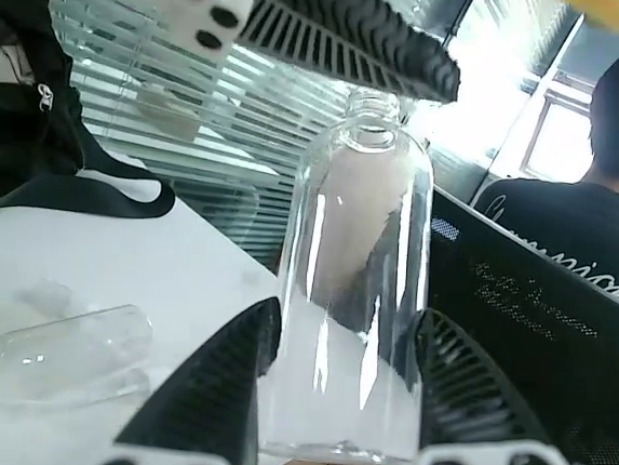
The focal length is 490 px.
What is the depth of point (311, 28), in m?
0.121
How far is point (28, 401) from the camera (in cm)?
27.0
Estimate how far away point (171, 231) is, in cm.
59.0
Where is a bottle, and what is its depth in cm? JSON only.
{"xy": [341, 383], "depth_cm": 12.7}
